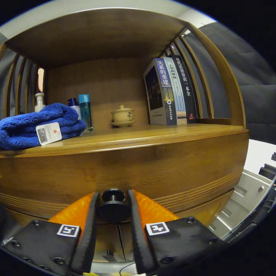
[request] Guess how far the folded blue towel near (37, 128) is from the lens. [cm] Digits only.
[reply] 14.8
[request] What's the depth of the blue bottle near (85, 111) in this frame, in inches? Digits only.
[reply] 15.3
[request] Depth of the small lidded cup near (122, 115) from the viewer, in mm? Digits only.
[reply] 415
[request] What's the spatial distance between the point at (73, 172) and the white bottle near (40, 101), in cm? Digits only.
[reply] 38.9
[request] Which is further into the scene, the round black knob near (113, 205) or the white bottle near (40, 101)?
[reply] white bottle
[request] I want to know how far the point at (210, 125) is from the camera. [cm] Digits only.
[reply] 27.1
